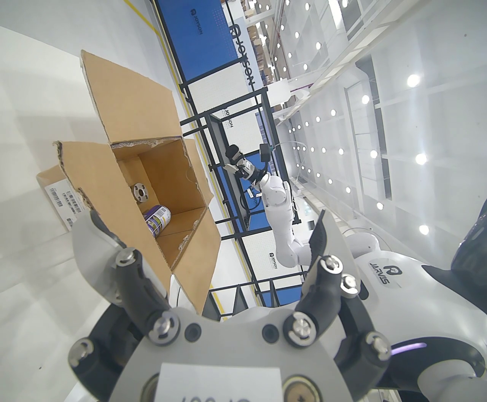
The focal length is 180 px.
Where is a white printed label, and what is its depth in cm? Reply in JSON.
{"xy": [68, 204], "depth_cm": 29.3}
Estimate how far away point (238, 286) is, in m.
1.735
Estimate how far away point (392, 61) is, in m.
3.379
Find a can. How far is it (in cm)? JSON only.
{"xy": [158, 217], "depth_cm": 47.9}
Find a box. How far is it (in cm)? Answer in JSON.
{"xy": [146, 158], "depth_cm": 55.4}
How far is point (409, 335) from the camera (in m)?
0.288
